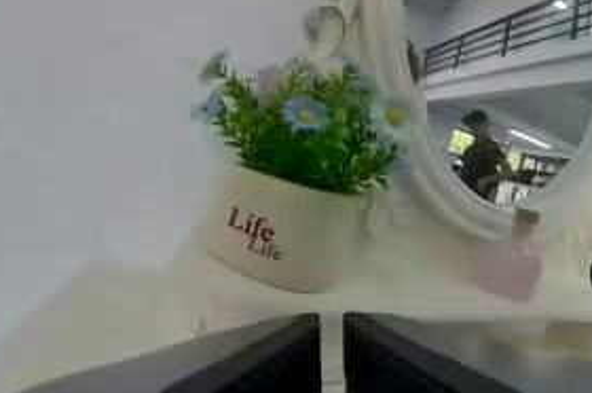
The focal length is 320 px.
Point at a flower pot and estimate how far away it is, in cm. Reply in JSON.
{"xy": [286, 237], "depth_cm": 22.0}
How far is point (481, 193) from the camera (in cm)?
40.3
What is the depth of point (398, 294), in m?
0.27
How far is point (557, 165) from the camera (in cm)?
44.2
